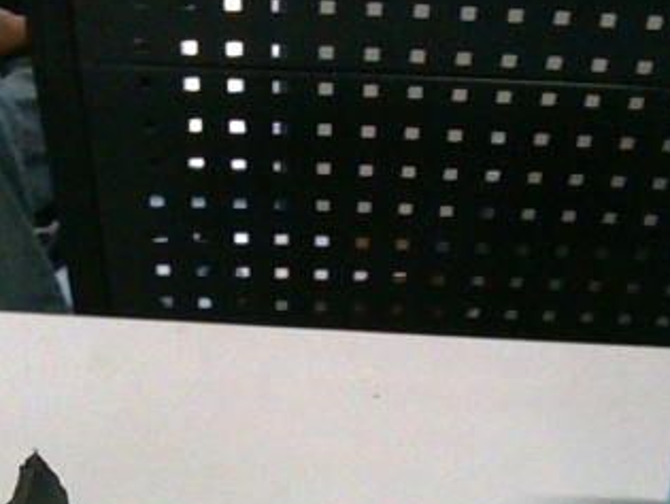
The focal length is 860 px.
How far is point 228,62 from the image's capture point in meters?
0.72

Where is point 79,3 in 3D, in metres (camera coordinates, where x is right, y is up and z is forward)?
(-0.200, 0.195, 0.698)

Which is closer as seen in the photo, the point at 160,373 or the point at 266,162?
the point at 160,373

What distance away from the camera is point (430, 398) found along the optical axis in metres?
0.49

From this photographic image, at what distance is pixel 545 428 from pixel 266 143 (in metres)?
0.38

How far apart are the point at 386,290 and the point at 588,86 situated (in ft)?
0.85

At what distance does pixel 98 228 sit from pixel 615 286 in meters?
0.48

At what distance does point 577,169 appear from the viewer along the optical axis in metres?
0.75

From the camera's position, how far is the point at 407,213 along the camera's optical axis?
0.78m

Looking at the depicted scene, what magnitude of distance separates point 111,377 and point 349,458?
5.97 inches

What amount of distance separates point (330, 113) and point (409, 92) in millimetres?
68

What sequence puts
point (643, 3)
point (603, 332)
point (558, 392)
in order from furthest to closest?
point (603, 332) → point (643, 3) → point (558, 392)

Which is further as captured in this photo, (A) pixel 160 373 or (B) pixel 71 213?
(B) pixel 71 213

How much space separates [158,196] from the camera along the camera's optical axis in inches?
30.60

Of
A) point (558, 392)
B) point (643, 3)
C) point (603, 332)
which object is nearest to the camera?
point (558, 392)

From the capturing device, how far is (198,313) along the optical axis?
835 millimetres

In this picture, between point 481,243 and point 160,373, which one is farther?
point 481,243

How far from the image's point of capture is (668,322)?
2.717ft

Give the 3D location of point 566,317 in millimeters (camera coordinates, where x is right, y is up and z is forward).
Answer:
(225, -64, 830)

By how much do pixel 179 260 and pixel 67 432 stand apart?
0.36m

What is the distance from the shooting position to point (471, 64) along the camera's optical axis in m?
0.71

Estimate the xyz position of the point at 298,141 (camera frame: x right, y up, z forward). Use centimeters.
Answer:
(-3.1, 9.4, 74.8)

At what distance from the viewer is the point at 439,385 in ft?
1.64
